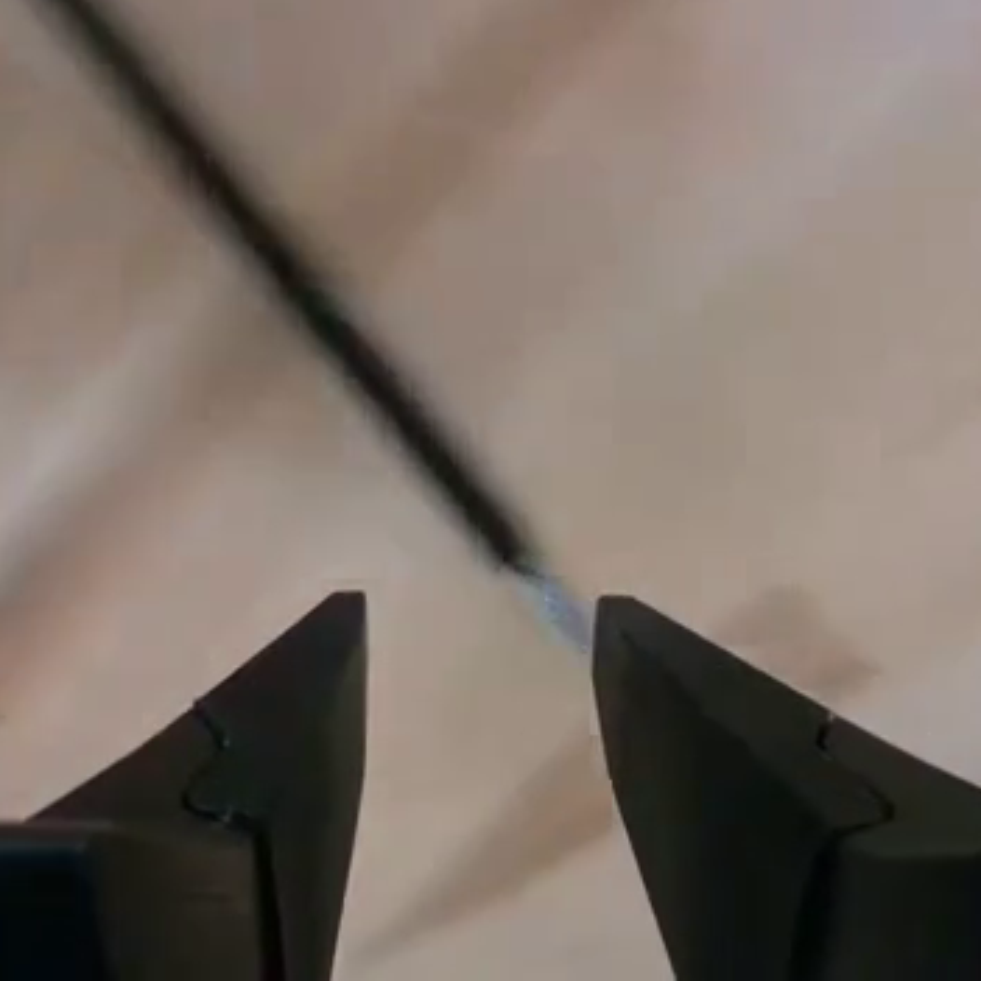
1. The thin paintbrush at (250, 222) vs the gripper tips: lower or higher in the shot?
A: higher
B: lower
A: higher
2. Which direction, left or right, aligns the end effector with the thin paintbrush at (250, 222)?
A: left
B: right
A: left
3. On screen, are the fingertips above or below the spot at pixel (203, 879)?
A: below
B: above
B: above
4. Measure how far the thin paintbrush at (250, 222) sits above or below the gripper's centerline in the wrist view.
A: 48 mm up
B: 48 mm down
A: 48 mm up
